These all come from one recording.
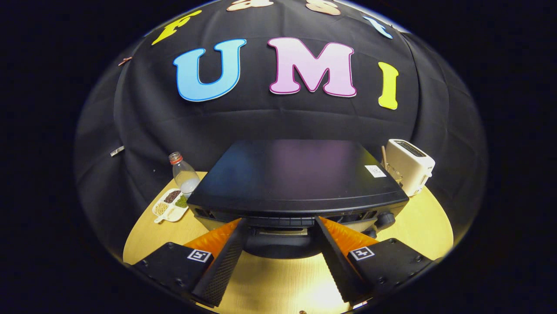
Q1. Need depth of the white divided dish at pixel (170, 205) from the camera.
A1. Approximately 0.363 m.

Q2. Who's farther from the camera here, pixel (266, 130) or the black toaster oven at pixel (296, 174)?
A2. Pixel (266, 130).

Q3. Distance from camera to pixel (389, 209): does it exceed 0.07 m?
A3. Yes.

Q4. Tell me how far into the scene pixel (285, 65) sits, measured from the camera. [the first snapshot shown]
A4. Approximately 0.417 m.

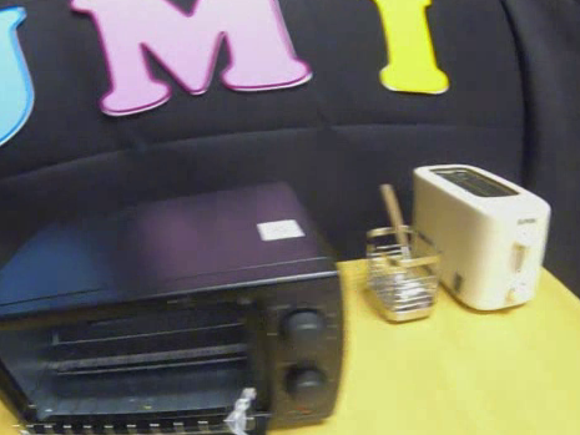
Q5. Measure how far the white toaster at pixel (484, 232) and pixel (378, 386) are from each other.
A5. Approximately 0.266 m.

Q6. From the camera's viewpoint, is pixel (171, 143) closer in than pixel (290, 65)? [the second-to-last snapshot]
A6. No.

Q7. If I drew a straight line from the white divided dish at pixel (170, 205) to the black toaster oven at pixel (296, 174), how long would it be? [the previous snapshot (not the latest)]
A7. Approximately 0.489 m.

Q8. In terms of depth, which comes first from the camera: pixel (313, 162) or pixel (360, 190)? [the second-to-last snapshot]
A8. Pixel (360, 190).

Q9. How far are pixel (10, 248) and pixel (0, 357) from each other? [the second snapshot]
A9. Approximately 0.462 m.

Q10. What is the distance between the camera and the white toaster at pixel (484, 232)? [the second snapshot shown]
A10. Approximately 0.493 m.

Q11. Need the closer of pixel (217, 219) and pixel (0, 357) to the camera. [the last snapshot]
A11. Pixel (0, 357).

